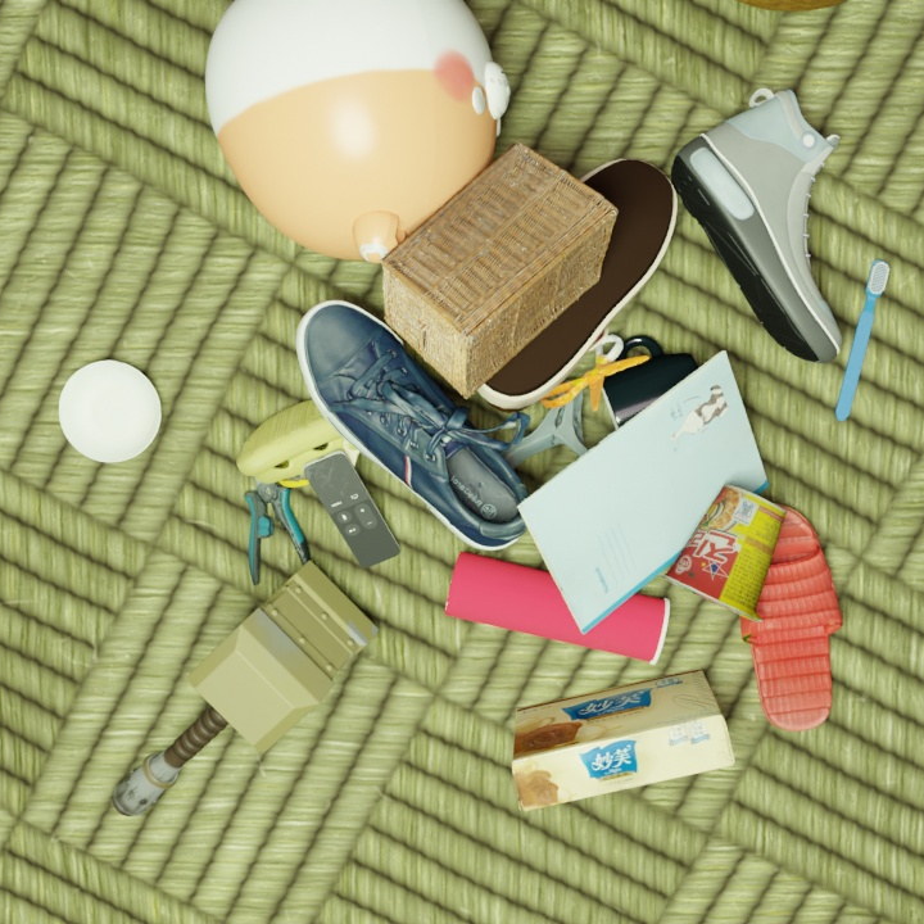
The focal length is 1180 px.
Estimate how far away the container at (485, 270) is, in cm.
104.0
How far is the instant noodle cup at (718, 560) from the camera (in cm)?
115.8
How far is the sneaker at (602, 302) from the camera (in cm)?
117.1
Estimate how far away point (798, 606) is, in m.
1.180
